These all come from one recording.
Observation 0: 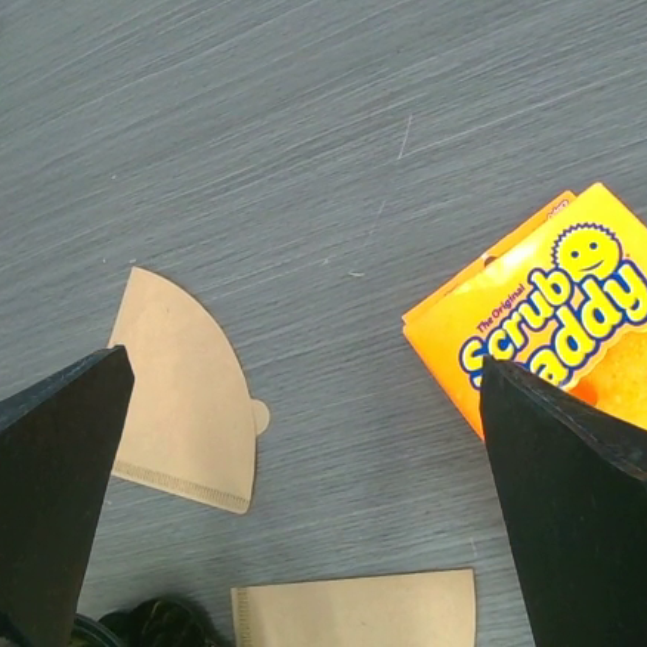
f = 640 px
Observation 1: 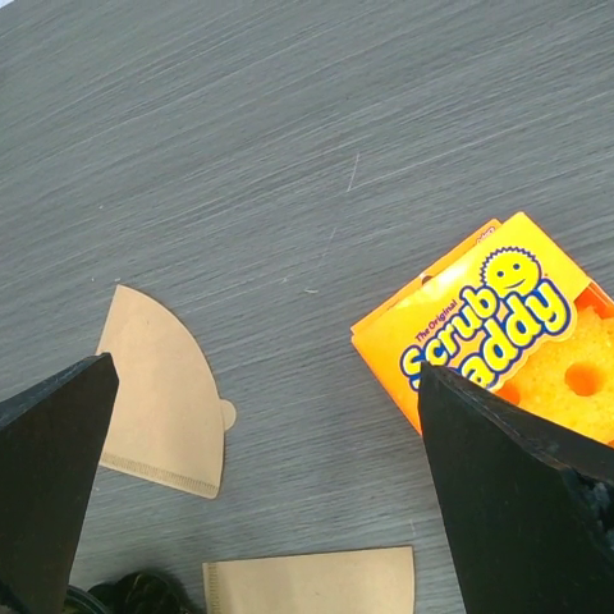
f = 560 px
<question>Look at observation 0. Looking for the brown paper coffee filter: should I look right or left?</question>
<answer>left</answer>
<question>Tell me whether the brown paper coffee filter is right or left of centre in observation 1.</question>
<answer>left</answer>
